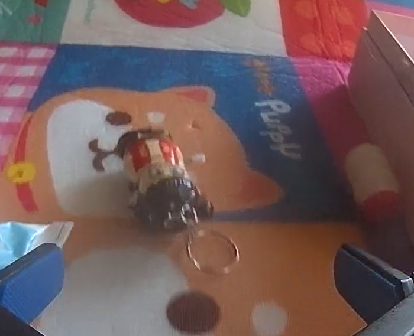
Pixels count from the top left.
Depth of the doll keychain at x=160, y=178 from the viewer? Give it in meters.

Maybe 0.203 m.

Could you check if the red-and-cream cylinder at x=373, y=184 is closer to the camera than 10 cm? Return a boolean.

False

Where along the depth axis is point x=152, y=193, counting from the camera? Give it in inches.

Looks like 7.9 in.

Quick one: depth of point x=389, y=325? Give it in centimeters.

The camera is 7.7 cm from point x=389, y=325.

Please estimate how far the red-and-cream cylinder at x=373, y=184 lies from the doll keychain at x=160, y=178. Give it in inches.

roughly 4.5 in

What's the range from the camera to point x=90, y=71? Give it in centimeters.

That's 32.6 cm.

